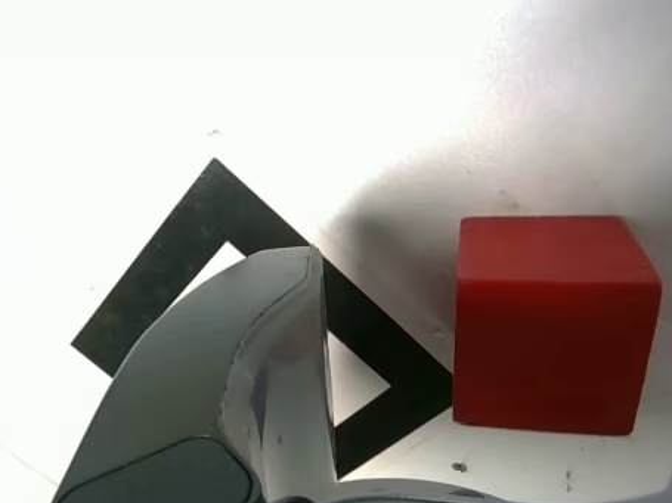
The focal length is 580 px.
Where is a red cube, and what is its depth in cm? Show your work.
Position in the image: (557, 291)
Edges: (457, 318), (655, 328)
Apparent size = √((655 − 457)² + (328 − 318)²) = 198 px
Real size ≈ 3.8 cm
Distance = focal length × real size / apparent size = 580 × 3.8 / 198 = 11.1 cm
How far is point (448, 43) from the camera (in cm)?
13.6
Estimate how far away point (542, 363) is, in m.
0.123
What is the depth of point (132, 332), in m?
0.203
